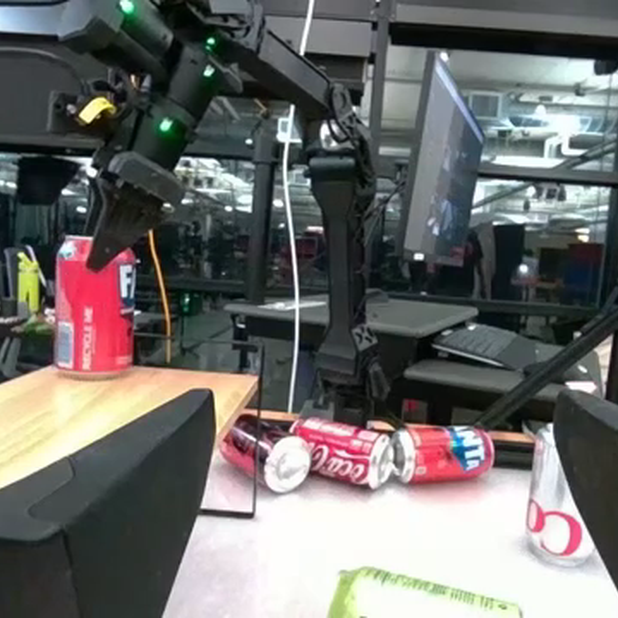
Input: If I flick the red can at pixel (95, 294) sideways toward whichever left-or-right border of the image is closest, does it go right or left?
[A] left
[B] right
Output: [A] left
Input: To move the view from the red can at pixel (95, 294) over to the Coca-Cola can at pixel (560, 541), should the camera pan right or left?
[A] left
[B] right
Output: [B] right
